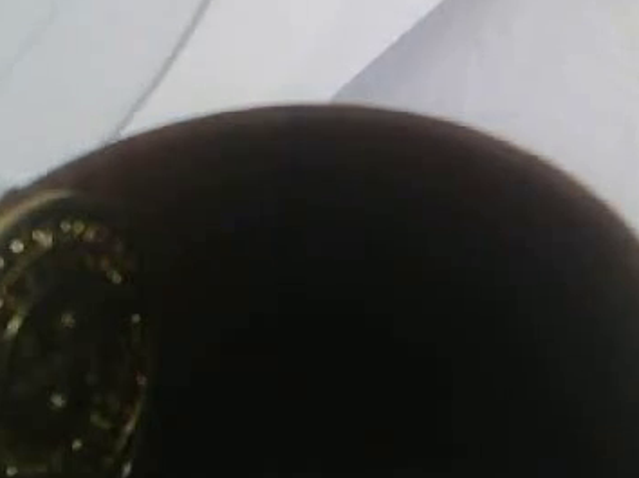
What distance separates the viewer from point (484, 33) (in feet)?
3.15

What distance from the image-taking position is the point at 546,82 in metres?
0.91

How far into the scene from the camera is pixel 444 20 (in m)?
0.98

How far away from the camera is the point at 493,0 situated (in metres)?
0.99

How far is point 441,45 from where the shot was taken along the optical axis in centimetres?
95.8

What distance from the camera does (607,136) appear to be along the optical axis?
84.7cm

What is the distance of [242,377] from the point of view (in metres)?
0.13

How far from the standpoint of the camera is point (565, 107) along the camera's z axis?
0.88 m

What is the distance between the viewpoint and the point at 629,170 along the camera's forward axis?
819 mm

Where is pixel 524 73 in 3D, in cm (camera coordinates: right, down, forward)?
(20.9, -17.0, 91.9)
